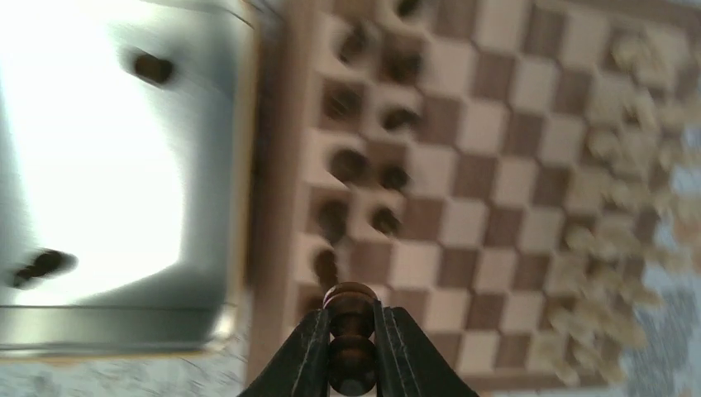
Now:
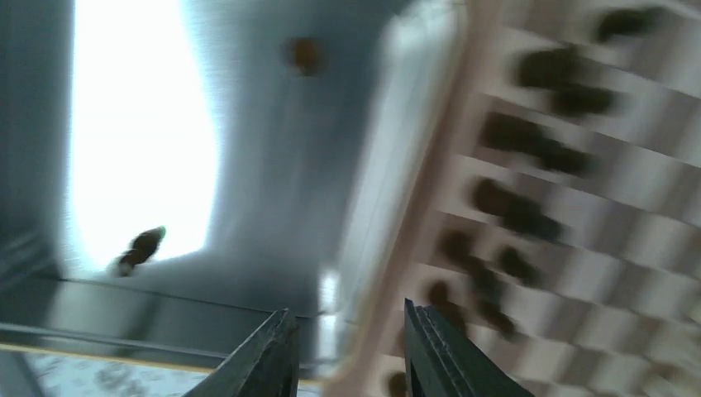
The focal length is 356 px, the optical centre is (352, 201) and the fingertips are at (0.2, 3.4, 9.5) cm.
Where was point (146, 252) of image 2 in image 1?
[45, 267]
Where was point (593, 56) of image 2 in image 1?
[401, 27]
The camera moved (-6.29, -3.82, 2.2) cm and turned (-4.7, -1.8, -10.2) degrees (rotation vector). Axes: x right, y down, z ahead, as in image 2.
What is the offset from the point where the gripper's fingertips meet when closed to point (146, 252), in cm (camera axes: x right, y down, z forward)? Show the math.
In image 1: (45, 267)
Lens distortion: small
Corrected for the turn = (45, 267) rotated by (4.7, 1.8, 10.2) degrees = (62, 184)
Parallax in x = 62 - 146 = -84 px
Pixels from centre = 62 - 352 = -290 px
Depth = (focal length × move right - pixels from centre × move ahead) / parallax = (356 × (-6.29) - (-290) × 2.2) / (-84) = (-2239.24 - (-638)) / (-84) = -1601.24 / (-84) = 19.1 cm
Right of the camera = (x - centre x) × depth / focal length = (146 - 352) × 19.1 / 356 = -11.1 cm
Down from the camera = (y - centre y) × depth / focal length = (252 - 201) × 19.1 / 356 = 2.7 cm
From the fingertips = (right, down, depth) - fingertips = (-11.1, 2.7, 19.1) - (0.2, 3.4, 9.5) = (-11.3, -0.7, 9.6) cm
Is that point where the fingertips would close? no
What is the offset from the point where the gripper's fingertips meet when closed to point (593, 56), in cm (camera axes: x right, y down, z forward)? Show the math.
In image 1: (401, 27)
Lens distortion: small
Corrected for the turn = (401, 27) rotated by (4.7, 1.8, 10.2) degrees = (449, 1)
Parallax in x = 449 - 593 = -144 px
Pixels from centre = 449 - 352 = 97 px
Depth = (focal length × move right - pixels from centre × move ahead) / parallax = (356 × (-6.29) - 97 × 2.2) / (-144) = (-2239.24 - 213.4) / (-144) = -2452.64 / (-144) = 17.0 cm
Right of the camera ≈ 11.7 cm
Down from the camera ≈ -7.0 cm
From the fingertips = (right, down, depth) - fingertips = (11.7, -7.0, 17.0) - (0.2, 3.4, 9.5) = (11.5, -10.4, 7.5) cm
Is that point where the fingertips would close? no
